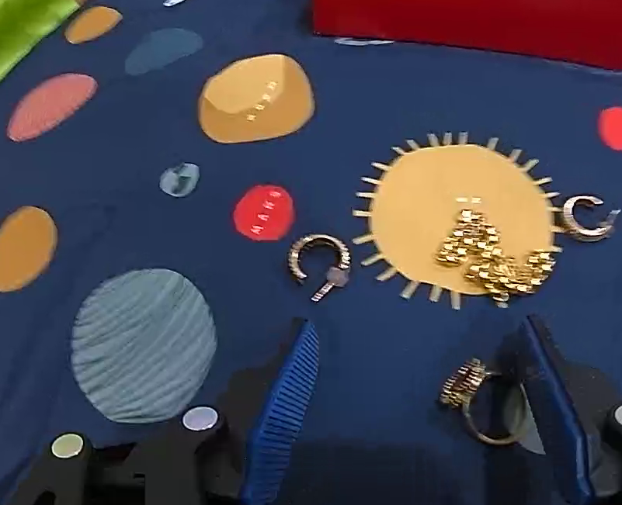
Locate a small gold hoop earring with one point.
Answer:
[320,262]

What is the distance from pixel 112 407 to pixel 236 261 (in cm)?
5.9

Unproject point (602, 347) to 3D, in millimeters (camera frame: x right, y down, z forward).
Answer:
(83, 30, 118)

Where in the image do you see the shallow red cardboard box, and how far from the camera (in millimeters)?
(540, 27), 170 millimeters

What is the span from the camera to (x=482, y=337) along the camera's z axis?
0.13 meters

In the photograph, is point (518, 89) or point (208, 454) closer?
point (208, 454)

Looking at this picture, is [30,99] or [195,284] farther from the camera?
[30,99]

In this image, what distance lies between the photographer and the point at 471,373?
11.8 cm

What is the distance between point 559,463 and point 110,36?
27.3 centimetres

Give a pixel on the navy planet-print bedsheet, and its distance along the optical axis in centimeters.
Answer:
(144, 163), 17.2 centimeters

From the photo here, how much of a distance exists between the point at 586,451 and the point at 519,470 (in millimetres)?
47

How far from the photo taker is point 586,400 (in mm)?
75

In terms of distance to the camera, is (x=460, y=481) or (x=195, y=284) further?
(x=195, y=284)

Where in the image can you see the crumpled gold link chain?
[493, 260]

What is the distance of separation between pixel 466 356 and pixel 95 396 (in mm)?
107

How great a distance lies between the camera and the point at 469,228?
0.475ft

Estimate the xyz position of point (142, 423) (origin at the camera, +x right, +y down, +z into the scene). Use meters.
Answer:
(-0.048, 0.047, 0.122)

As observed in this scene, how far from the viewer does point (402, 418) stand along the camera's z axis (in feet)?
0.38

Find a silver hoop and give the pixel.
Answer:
(588,217)

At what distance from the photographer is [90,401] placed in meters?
0.12

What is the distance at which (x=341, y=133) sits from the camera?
0.17 metres

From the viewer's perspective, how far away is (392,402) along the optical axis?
119mm
